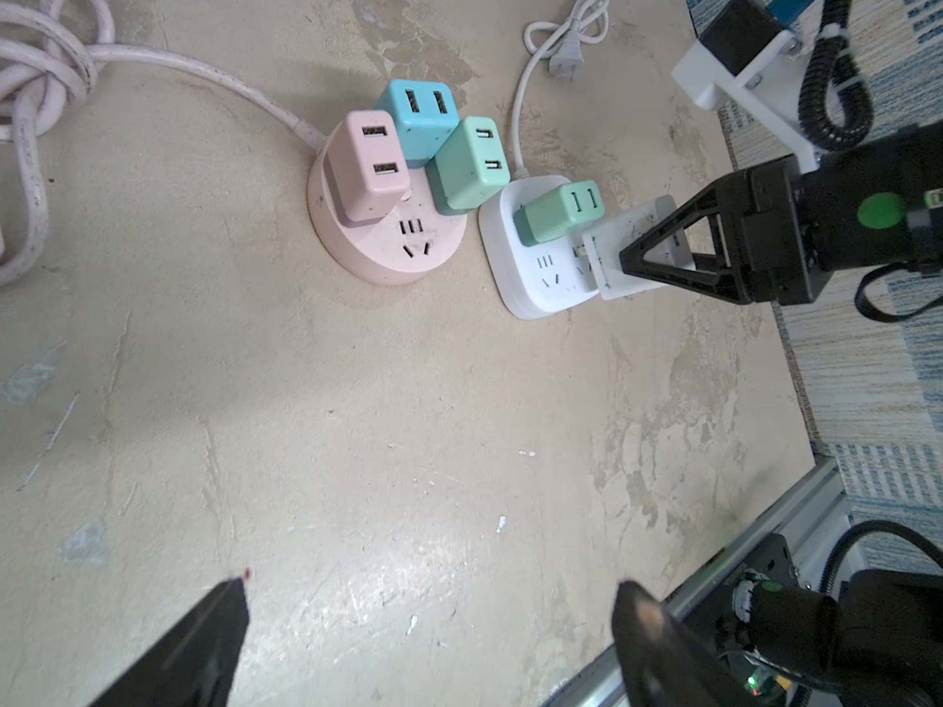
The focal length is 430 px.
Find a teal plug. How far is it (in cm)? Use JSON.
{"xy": [469, 174], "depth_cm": 24.5}
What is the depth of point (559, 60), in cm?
40.5
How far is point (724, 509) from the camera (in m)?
0.428
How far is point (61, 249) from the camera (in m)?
0.198
